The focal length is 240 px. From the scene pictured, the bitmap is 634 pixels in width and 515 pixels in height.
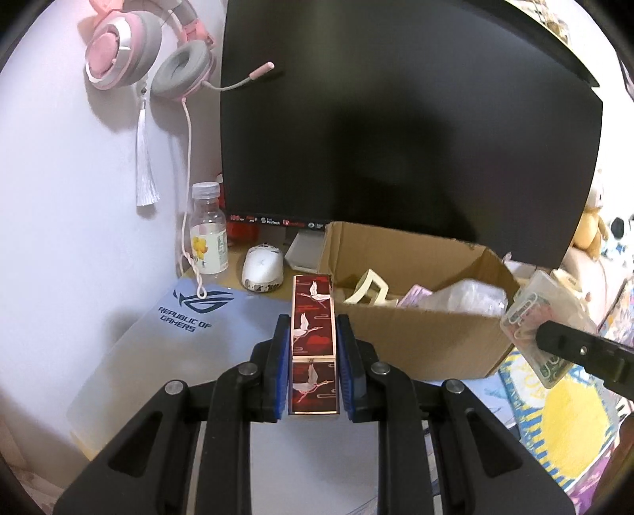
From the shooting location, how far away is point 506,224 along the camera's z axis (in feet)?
0.91

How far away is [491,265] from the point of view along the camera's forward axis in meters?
0.27

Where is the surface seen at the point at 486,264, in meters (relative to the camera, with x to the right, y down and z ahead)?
(0.246, 0.007, 0.285)

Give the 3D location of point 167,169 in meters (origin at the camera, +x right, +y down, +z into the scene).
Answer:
(-0.238, -0.147, 0.327)

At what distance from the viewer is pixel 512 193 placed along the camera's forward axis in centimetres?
24.9

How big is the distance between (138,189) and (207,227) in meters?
0.12

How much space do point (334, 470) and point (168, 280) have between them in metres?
0.38

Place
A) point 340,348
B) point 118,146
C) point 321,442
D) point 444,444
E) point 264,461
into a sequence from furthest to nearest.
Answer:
point 118,146 → point 321,442 → point 264,461 → point 340,348 → point 444,444

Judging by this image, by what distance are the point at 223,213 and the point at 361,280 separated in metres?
0.21

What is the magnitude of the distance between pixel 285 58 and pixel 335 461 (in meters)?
0.40

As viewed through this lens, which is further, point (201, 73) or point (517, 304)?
point (201, 73)

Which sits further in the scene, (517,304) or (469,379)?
(469,379)

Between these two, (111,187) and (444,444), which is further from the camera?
(111,187)

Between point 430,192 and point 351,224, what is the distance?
111 millimetres

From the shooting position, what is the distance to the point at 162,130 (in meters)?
0.29

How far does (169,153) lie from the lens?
12.58 inches

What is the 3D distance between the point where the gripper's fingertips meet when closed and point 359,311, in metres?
0.06

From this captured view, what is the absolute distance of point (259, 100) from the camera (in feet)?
0.78

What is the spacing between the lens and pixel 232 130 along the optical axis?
0.858 ft

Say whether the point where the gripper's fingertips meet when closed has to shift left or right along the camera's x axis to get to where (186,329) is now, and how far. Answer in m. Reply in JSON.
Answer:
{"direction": "left", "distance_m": 0.155}

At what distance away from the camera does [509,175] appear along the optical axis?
23.7cm

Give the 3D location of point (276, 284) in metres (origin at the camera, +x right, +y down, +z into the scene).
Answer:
(-0.053, 0.035, 0.350)

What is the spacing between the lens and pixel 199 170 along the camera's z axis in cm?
41.4

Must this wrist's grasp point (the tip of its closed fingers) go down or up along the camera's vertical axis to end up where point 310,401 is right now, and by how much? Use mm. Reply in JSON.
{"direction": "down", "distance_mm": 24}

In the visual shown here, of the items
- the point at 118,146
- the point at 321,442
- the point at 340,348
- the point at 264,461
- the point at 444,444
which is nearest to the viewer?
the point at 444,444

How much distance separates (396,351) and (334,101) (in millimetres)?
263

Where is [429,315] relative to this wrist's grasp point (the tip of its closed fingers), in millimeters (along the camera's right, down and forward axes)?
(87, 7, 35)
